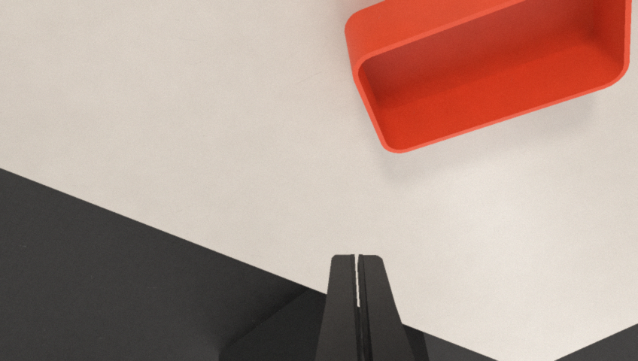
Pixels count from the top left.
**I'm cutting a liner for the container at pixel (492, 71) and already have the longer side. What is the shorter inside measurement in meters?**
around 0.091 m

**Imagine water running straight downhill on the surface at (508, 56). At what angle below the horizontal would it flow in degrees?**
around 0 degrees

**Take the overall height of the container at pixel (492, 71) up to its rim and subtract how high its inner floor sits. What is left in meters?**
around 0.050 m

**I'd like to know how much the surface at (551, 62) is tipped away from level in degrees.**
around 90 degrees

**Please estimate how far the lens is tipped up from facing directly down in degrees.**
around 47 degrees

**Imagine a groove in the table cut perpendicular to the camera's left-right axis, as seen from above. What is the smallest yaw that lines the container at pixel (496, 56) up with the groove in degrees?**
around 72 degrees

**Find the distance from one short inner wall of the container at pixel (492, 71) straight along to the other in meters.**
around 0.172 m

